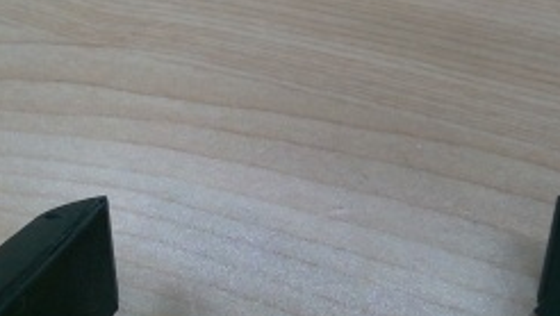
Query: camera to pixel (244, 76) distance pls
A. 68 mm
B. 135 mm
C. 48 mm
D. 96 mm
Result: B
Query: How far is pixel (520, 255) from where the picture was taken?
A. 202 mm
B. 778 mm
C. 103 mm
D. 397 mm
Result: C
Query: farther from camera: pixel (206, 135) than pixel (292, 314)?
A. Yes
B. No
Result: A
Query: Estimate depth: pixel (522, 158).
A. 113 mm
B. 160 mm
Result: A
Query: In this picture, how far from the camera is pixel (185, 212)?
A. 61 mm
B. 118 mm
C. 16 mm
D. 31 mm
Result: B
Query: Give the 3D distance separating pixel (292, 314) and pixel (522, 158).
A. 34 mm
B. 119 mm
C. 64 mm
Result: C
